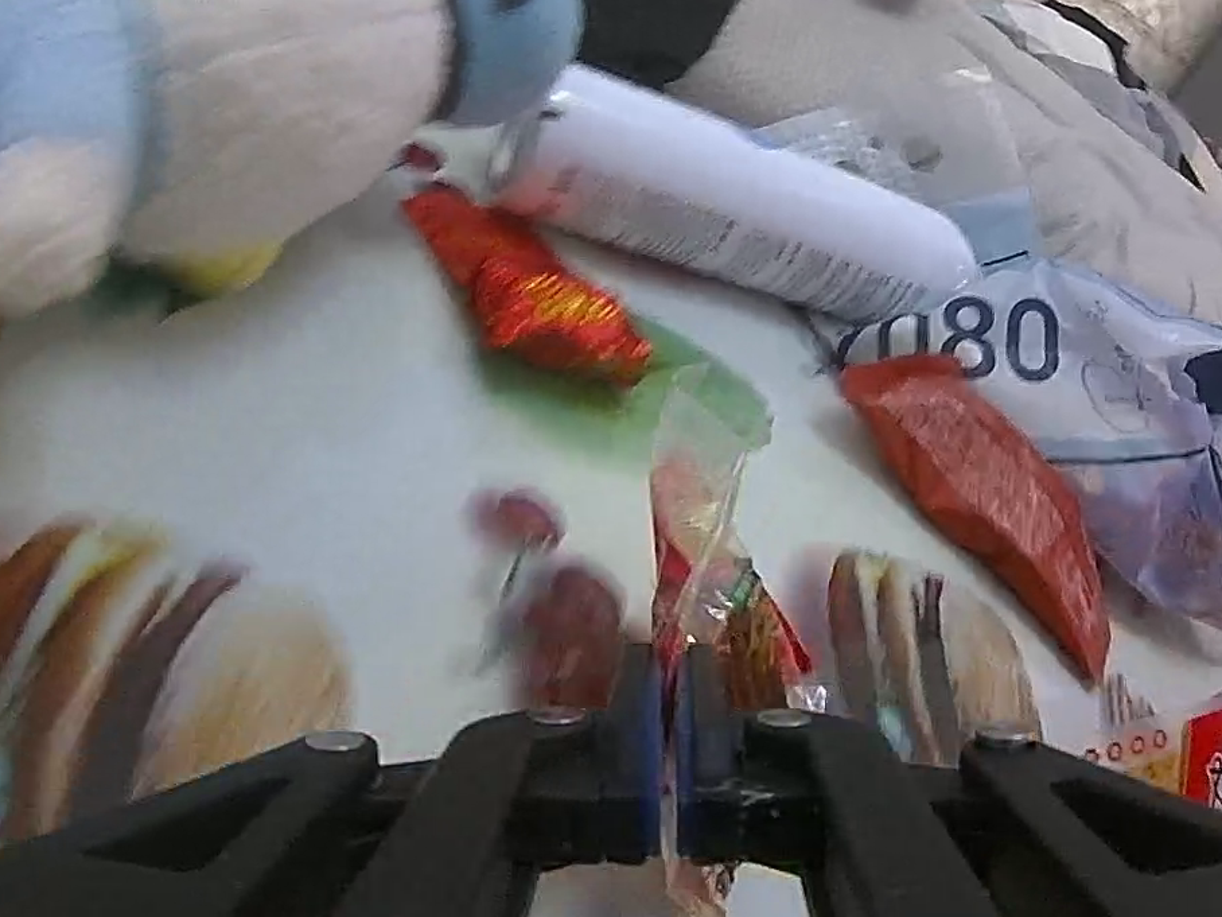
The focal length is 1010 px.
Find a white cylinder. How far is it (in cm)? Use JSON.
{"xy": [630, 168], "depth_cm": 33.4}
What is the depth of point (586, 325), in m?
0.289
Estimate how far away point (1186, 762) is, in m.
0.286
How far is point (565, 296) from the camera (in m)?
0.294
